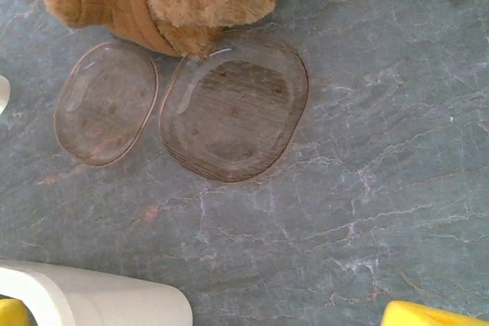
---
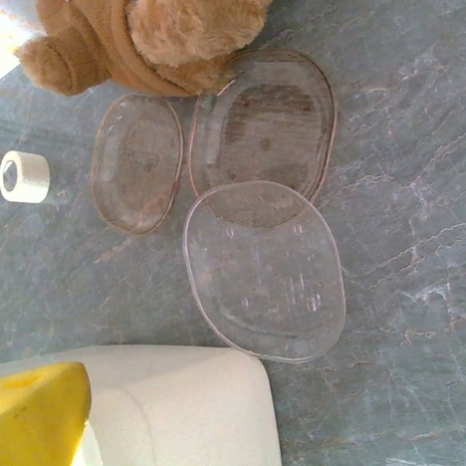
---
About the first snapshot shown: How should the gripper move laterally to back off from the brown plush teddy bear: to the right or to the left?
Right

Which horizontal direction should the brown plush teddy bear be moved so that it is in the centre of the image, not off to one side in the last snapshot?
Right

